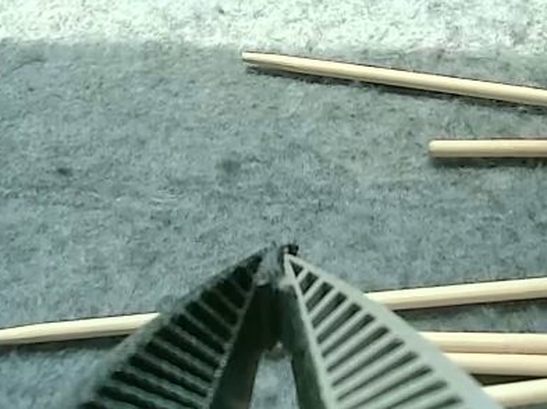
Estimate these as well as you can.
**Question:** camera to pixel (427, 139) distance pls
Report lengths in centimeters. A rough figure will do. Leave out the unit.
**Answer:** 21

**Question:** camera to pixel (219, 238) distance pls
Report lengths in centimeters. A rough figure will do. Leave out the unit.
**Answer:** 21

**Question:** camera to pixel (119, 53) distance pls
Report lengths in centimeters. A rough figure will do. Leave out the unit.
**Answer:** 26

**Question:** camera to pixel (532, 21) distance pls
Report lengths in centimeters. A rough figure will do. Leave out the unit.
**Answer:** 23

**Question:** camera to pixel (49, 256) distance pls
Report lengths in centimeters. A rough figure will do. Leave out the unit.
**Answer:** 22

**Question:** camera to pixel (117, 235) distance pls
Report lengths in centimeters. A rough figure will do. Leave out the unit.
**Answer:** 22

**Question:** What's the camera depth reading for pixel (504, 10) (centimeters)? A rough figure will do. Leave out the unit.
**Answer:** 24

